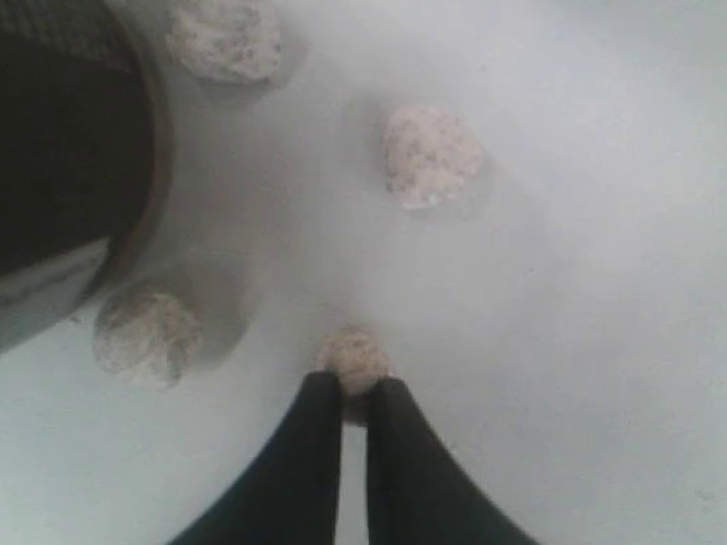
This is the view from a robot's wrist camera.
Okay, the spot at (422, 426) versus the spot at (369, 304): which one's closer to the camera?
spot at (422, 426)
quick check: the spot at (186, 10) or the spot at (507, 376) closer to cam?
spot at (186, 10)
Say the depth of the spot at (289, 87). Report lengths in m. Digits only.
0.125
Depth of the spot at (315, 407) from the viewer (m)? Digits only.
0.105
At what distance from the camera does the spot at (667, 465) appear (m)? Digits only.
0.138
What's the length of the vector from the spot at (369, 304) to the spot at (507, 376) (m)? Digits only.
0.031
